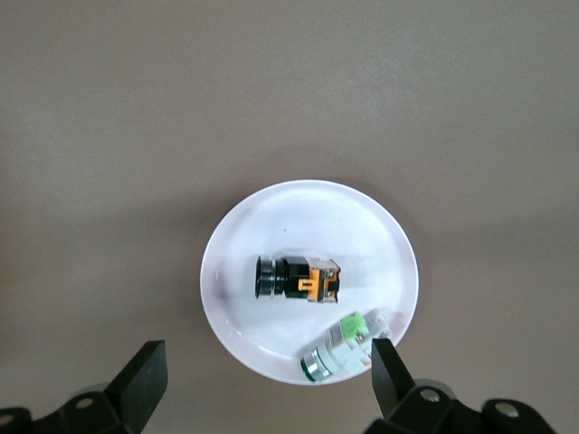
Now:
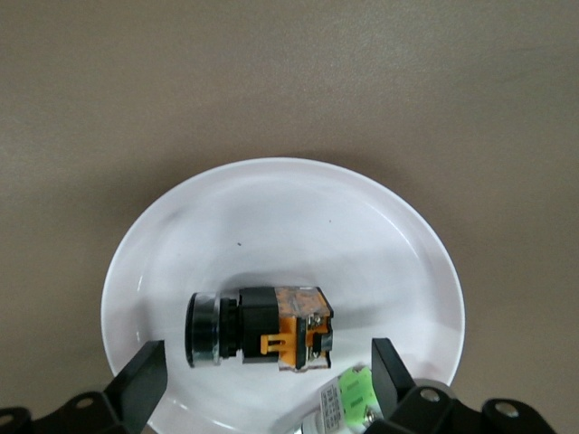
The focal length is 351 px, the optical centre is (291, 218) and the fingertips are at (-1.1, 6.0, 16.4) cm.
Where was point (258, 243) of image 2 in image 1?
[296, 230]
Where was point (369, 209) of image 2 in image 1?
[364, 213]
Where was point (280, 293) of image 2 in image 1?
[309, 260]
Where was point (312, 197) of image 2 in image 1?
[330, 204]
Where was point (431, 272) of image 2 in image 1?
[400, 253]
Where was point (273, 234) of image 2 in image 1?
[305, 225]
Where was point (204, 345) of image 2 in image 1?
[266, 285]
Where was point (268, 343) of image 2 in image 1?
[302, 284]
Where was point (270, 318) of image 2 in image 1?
[304, 270]
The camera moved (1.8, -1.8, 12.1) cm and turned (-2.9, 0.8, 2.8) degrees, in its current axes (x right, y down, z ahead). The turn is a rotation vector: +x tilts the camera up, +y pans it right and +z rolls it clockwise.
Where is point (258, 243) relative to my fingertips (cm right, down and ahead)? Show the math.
Same point in image 1: (296, 230)
Lens distortion: small
Without the rotation = (296, 230) rotated by (2.9, -0.8, -2.8) degrees = (291, 212)
Parallax in x = 291 − 258 = 33 px
Pixels from centre = 291 − 291 = 0 px
Depth = (focal length × move right − pixels from centre × move ahead) / parallax = (351 × 1.8 − 0 × 12.1) / 33 = (631.8 − 0) / 33 = 631.8 / 33 = 19.1 cm
Right of the camera = (x − centre x) × depth / focal length = (258 − 291) × 19.1 / 351 = -1.8 cm
Down from the camera = (y − centre y) × depth / focal length = (243 − 218) × 19.1 / 351 = 1.4 cm
From the fingertips = (right, down, depth) − fingertips = (-1.8, 1.4, 19.1) − (-1.1, 6.0, 16.4) = (-0.7, -4.6, 2.7) cm
Between the fingers? no
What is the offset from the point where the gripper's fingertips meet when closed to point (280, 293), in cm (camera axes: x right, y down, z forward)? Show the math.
Same point in image 1: (309, 260)
Lens distortion: small
Without the rotation = (309, 260) rotated by (2.9, -0.8, -2.8) degrees = (306, 241)
Parallax in y = 241 − 293 = -52 px
Pixels from centre = 241 − 218 = 23 px
Depth = (focal length × move down − pixels from centre × move ahead) / parallax = (351 × (-1.8) − 23 × 12.1) / (-52) = (-631.8 − 278.3) / (-52) = -910.1 / (-52) = 17.5 cm
Right of the camera = (x − centre x) × depth / focal length = (280 − 291) × 17.5 / 351 = -0.5 cm
Down from the camera = (y − centre y) × depth / focal length = (293 − 218) × 17.5 / 351 = 3.7 cm
From the fingertips = (right, down, depth) − fingertips = (-0.5, 3.7, 17.5) − (-1.1, 6.0, 16.4) = (0.6, -2.3, 1.1) cm
Between the fingers? no
